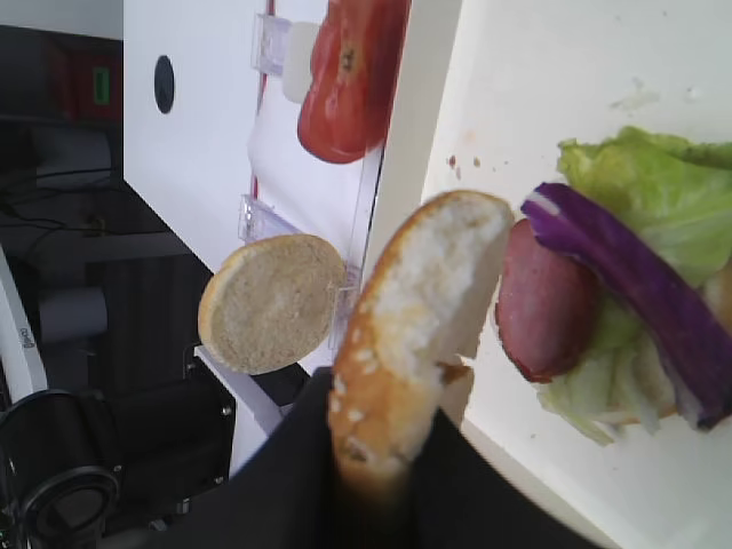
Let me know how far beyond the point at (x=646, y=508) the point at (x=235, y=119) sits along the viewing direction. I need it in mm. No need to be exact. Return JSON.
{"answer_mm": 248}
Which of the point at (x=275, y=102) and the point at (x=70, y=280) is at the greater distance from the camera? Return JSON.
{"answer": "point at (x=70, y=280)"}
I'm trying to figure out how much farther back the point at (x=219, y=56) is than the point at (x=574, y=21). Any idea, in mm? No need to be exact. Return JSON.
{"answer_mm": 256}
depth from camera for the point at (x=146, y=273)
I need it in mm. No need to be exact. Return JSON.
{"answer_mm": 3045}
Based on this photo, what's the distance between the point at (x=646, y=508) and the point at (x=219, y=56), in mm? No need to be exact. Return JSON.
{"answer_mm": 439}
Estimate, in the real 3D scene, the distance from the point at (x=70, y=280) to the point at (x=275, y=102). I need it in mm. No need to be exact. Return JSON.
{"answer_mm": 3379}
